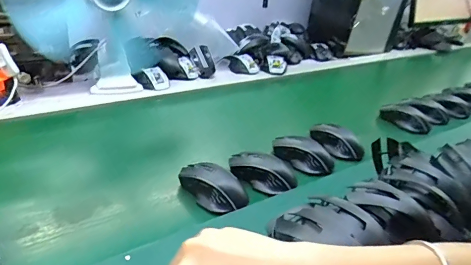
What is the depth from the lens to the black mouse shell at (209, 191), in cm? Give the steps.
Edge pixels: (190, 164), (233, 211)
Physical span across the view ~ 9.7 cm
Span in the image = sqrt((233 - 190)**2 + (211 - 164)**2) = 64 px
Focal length ~ 390 px
Depth = focal length * physical span / span in the image = 390 * 9.7 / 64 = 59.1 cm
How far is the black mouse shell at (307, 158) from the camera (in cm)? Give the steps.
Edge pixels: (278, 137), (331, 173)
Physical span across the view ~ 11.8 cm
Span in the image = sqrt((331 - 278)**2 + (173 - 137)**2) = 64 px
Depth = focal length * physical span / span in the image = 390 * 11.8 / 64 = 71.9 cm
